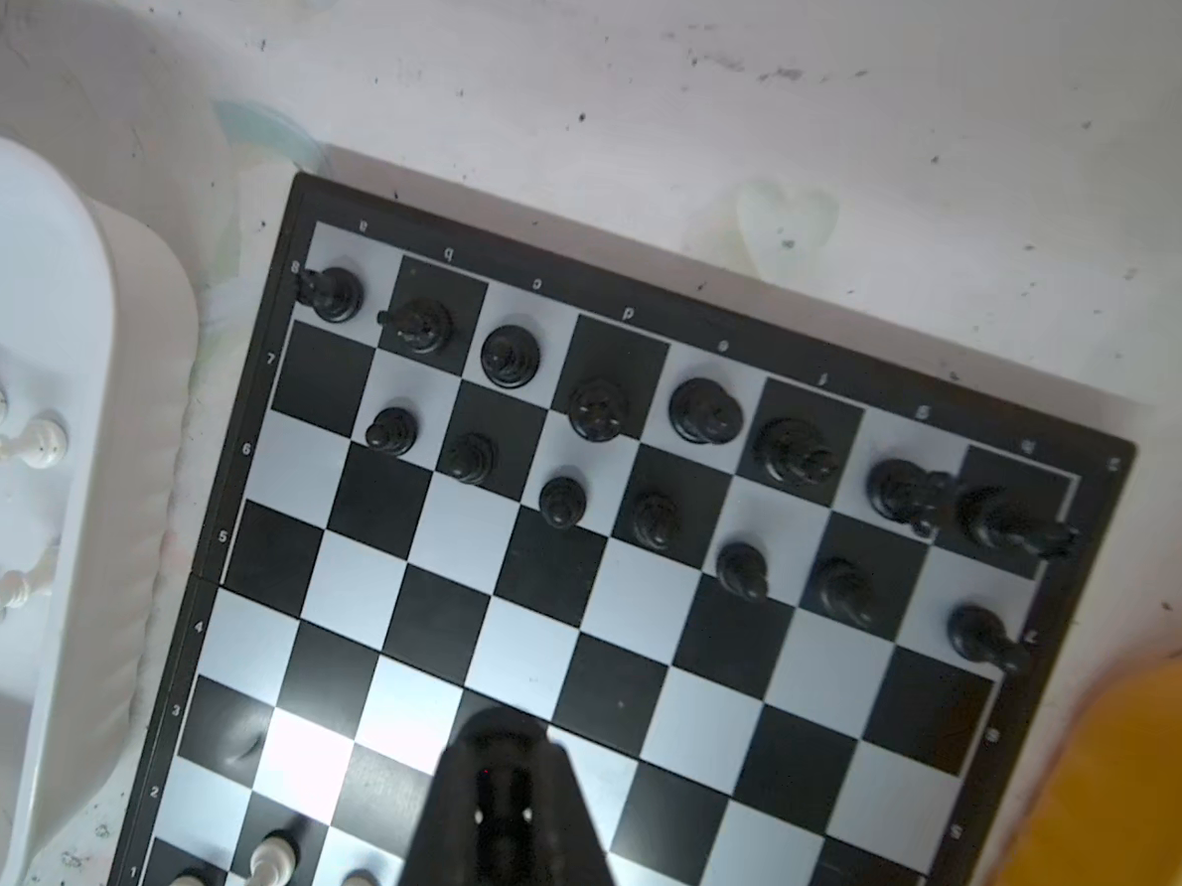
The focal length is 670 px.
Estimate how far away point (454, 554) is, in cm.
23.2
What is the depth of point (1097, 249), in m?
0.216
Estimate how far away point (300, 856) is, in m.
0.245
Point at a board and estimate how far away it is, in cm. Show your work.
Pixel: (601, 700)
Endpoints: (197, 552), (997, 808)
Apparent size = √((997 − 197)² + (808 − 552)²) = 840 px
Physical size ≈ 28.0 cm
Depth = focal length × physical size ÷ apparent size = 670 × 28.0 ÷ 840 = 22.3 cm
